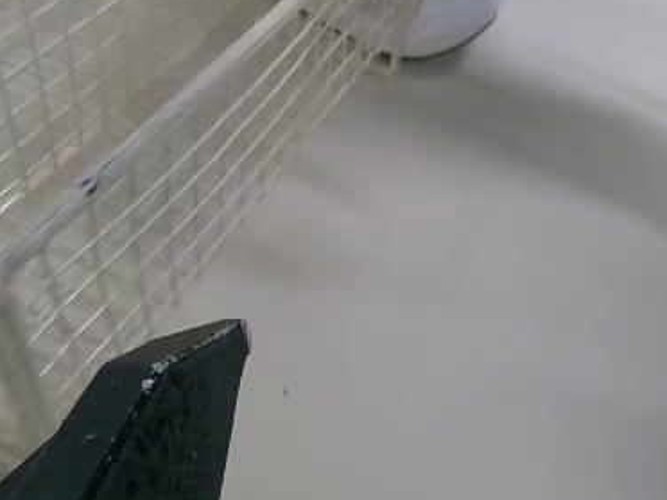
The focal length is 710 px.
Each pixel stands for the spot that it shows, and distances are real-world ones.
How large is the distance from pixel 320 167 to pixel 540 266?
9.7 centimetres

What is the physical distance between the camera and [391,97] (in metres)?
0.325

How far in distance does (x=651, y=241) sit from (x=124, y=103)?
22.7cm

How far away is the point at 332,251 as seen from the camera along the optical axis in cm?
26.3

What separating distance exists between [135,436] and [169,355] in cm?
1.4

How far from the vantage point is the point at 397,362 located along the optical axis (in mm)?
235

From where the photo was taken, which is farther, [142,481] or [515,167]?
[515,167]

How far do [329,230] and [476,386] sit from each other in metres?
0.081

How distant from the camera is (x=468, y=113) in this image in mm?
328

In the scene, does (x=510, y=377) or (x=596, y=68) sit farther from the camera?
(x=596, y=68)

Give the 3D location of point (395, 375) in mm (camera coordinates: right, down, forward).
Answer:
(21, 42, 232)

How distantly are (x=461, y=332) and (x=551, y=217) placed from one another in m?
0.080

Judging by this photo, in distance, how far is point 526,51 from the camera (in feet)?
1.207

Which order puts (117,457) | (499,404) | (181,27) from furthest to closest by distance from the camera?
(181,27), (499,404), (117,457)

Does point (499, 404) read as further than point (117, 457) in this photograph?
Yes

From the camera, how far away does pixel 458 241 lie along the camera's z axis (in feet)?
0.908

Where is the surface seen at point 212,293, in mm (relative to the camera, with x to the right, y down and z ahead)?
(-39, 15, 242)

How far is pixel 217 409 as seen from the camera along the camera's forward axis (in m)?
0.089

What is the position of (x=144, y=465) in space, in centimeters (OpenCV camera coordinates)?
(-1.8, 2.0, 6.8)

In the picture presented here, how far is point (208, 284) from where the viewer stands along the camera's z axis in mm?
243

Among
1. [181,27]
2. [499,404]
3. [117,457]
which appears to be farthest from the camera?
[181,27]

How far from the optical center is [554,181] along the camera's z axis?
30.9 centimetres

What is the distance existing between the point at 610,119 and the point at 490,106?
66 mm
